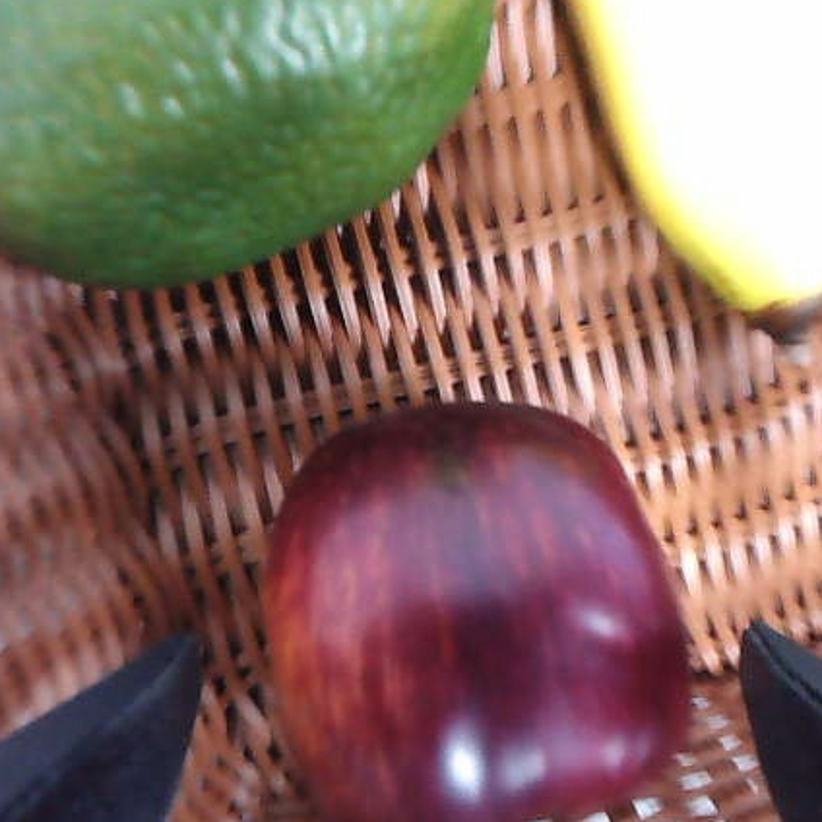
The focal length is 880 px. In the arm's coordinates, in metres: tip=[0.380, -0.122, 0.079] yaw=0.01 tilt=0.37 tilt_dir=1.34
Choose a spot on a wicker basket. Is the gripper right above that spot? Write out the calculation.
Wicker basket: pixel (807, 442)
Where the gripper would land: (481, 652)
Gap right in the image ~ 0.069 m
Gap up in the image ~ 0.029 m
Image right, in the arm's axes = (cos(yaw), sin(yaw)) = (cos(0.01), sin(0.01)) = (1.000, 0.010)
Image up, in the arm's axes = (-sin(yaw), cos(yaw)) = (-0.010, 1.000)
Move = gap right * image right + gap up * image up = 0.069 * (1.000, 0.010) + 0.029 * (-0.010, 1.000) = (0.069, 0.030) m
Goal = tip + move = (0.380, -0.122) + (0.069, 0.030) = (0.449, -0.092) m
Length of the move = sqrt(0.069**2 + 0.030**2) = 0.075 m
Lined up (within 0.02 m)? 0.075 >= 0.02, so no
